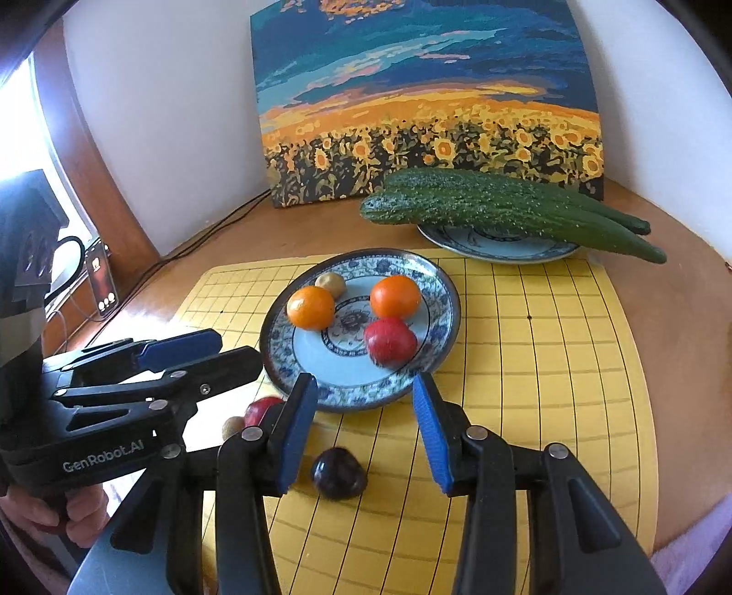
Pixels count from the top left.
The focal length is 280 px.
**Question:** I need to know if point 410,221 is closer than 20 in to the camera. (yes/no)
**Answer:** yes

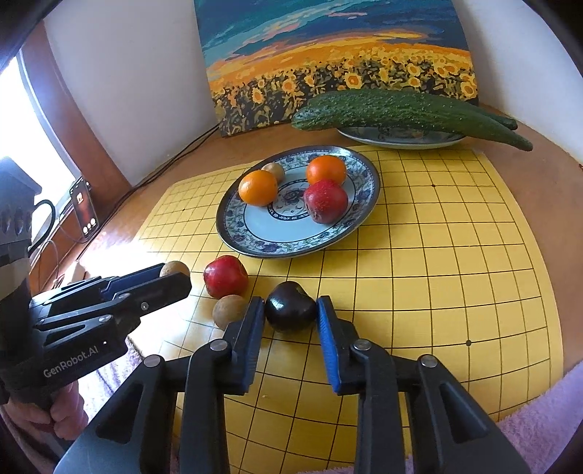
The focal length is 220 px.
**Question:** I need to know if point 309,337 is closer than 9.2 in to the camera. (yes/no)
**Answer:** yes

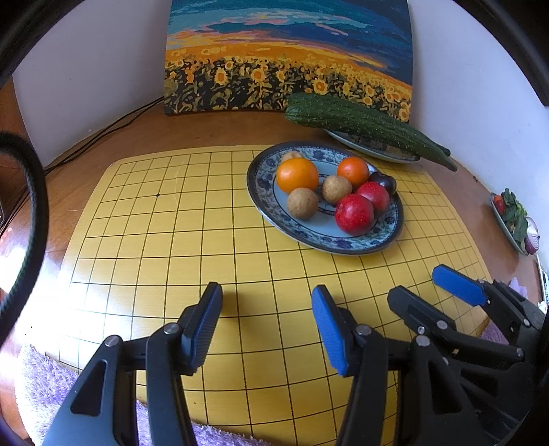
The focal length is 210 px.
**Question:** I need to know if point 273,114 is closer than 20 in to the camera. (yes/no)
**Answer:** yes

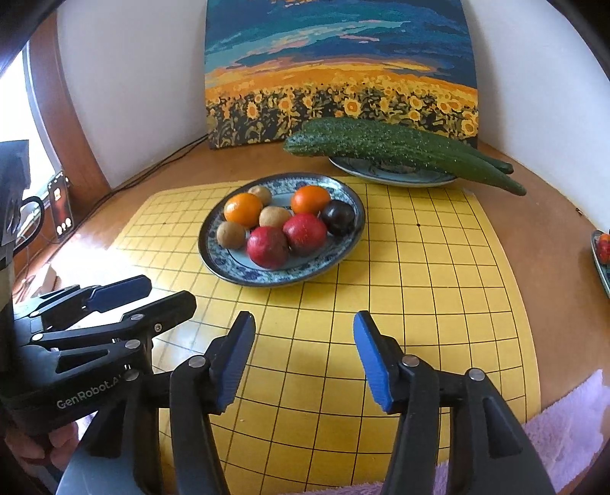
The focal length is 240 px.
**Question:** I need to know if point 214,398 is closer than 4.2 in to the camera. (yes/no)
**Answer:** yes

